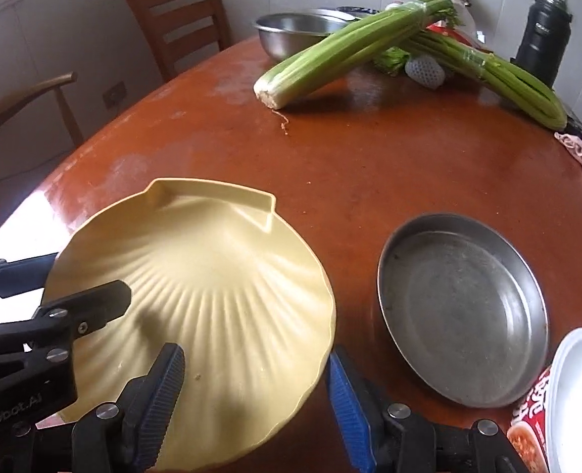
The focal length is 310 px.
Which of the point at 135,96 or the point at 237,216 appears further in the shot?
the point at 135,96

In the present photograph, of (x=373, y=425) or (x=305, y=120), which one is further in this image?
(x=305, y=120)

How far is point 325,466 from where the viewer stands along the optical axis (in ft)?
0.413

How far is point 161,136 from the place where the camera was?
0.958 ft

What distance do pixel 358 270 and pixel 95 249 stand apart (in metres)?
0.163

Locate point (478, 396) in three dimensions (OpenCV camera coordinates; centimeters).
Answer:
(11.8, 9.2, 14.7)

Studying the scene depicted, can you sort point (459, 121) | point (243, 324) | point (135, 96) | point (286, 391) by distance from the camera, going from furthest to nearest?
point (135, 96) > point (459, 121) > point (243, 324) > point (286, 391)

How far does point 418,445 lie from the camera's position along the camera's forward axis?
6.0 centimetres

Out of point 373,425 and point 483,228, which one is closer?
point 373,425

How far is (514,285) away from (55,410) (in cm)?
27.3

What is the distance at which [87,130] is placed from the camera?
89.8cm

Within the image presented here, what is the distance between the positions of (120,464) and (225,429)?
61 mm

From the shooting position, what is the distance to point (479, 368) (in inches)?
6.26

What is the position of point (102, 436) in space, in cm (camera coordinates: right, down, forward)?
(-4.6, 4.9, 5.4)

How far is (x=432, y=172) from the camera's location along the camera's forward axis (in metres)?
0.275

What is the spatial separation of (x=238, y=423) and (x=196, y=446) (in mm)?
20

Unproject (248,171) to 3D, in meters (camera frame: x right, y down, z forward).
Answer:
(-0.034, -0.055, 0.257)

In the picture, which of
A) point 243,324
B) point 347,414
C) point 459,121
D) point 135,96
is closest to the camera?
point 347,414

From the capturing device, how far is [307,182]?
0.252m

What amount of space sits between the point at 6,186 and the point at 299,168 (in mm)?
895

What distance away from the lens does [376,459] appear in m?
0.060

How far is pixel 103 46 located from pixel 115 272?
110.1cm

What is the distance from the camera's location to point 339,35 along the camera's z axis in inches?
11.95
